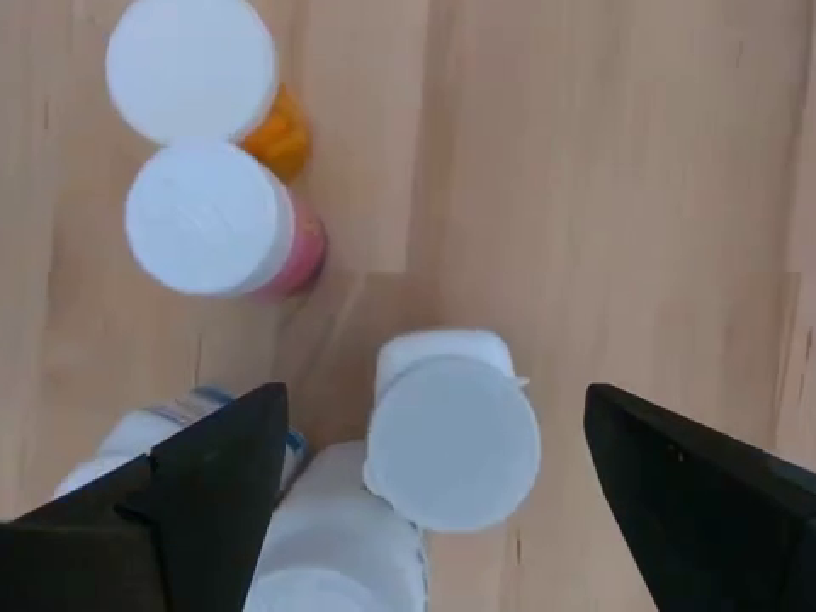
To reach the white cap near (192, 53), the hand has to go left.
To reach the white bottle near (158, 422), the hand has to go left.
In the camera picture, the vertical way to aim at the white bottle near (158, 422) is down.
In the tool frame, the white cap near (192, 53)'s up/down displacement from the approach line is 6.8 cm up.
